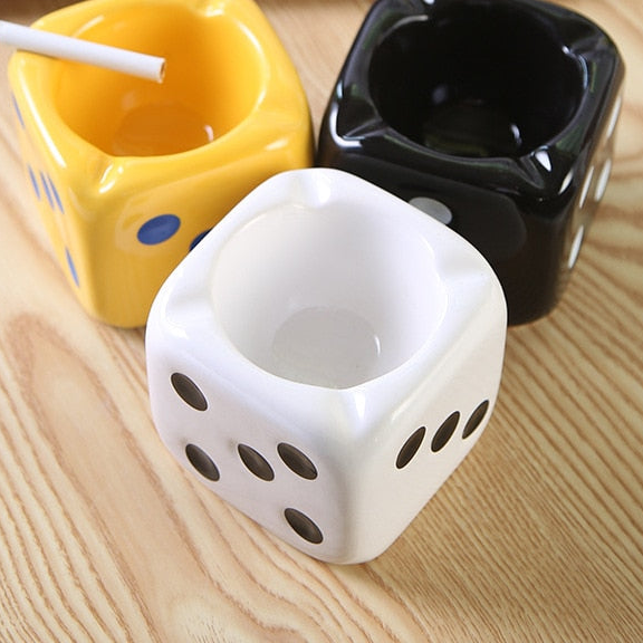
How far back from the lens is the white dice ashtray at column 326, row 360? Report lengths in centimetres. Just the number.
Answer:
54.3
